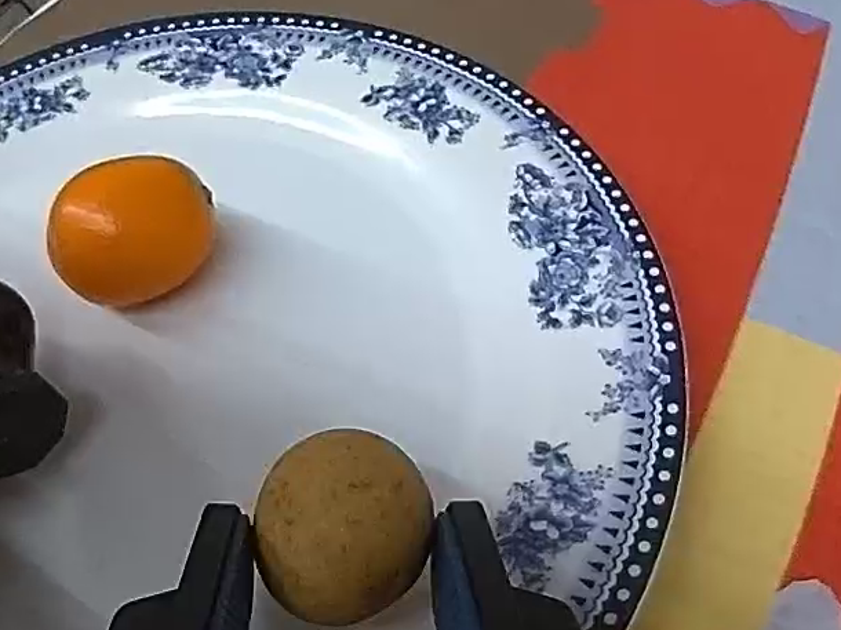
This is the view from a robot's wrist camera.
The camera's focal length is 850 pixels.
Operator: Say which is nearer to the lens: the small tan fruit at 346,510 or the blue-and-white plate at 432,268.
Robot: the small tan fruit
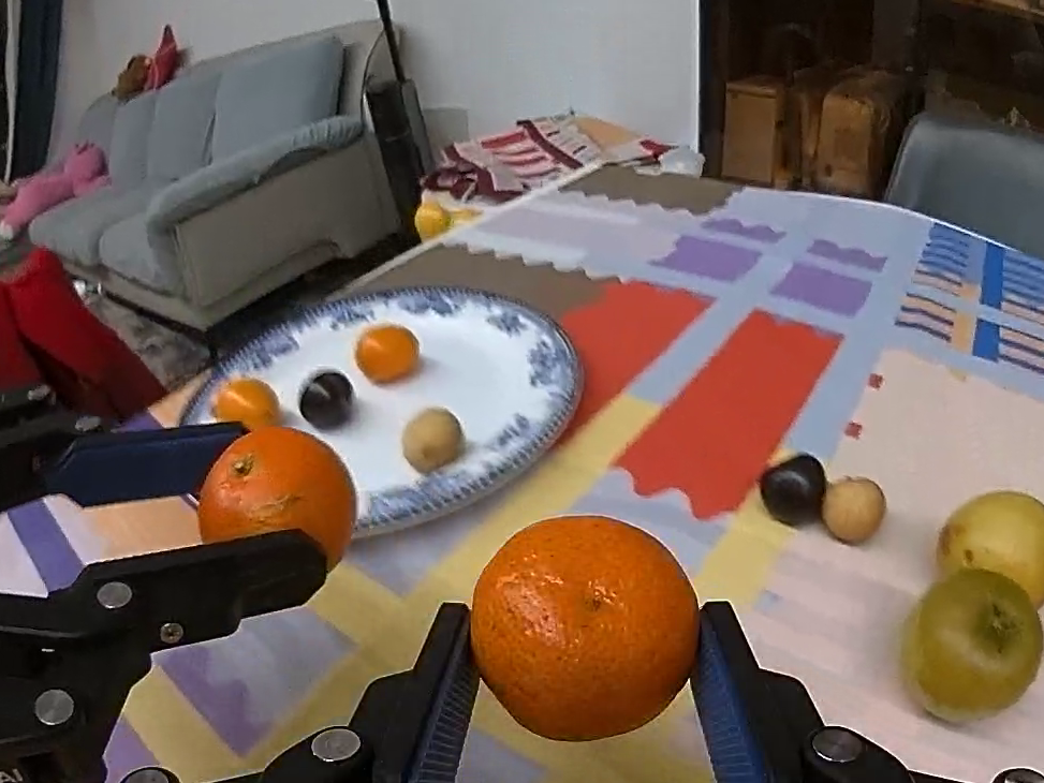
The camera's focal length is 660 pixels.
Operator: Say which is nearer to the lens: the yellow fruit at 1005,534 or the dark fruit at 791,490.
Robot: the yellow fruit
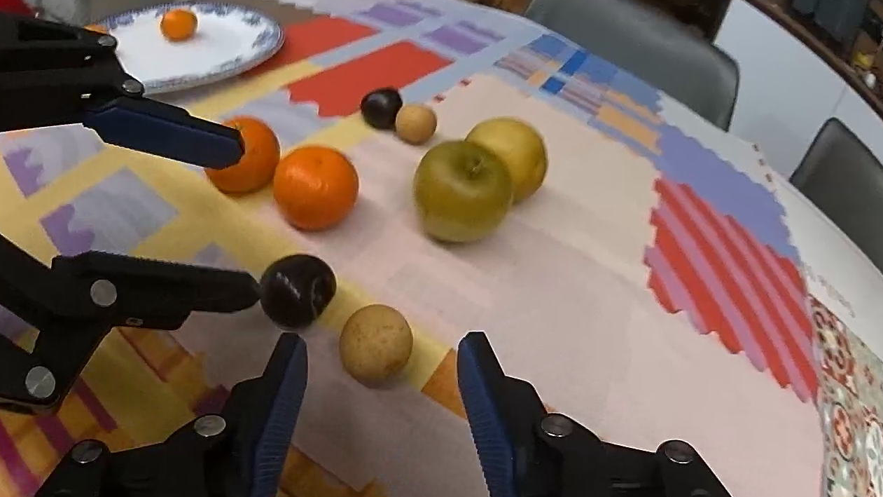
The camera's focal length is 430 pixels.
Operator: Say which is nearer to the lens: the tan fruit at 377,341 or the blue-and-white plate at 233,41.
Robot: the tan fruit
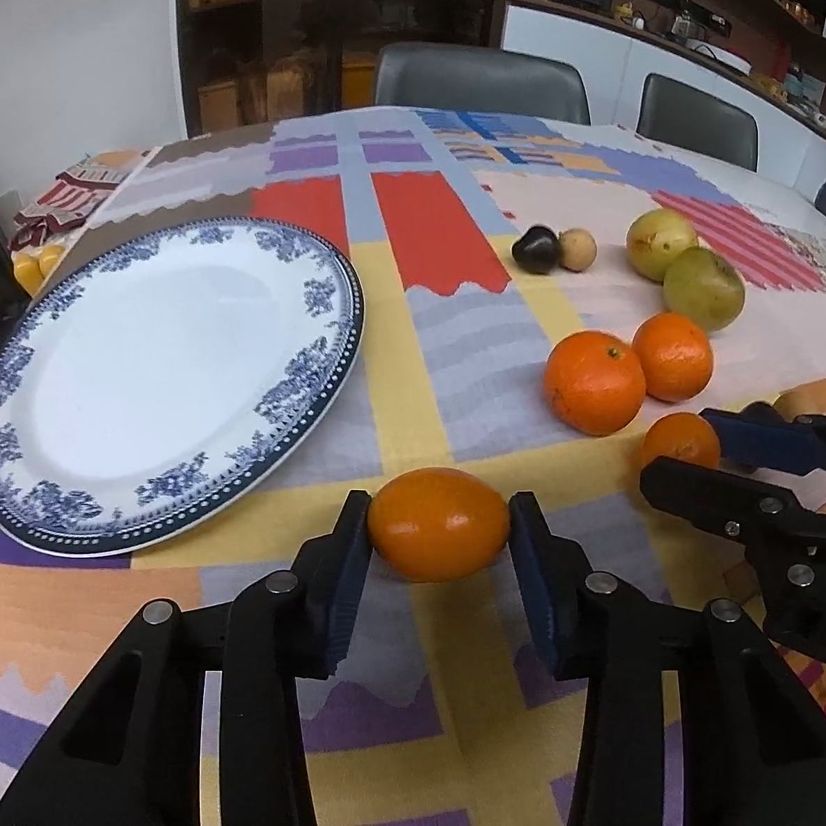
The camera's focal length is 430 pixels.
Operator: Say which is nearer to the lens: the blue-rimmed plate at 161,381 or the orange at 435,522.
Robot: the orange
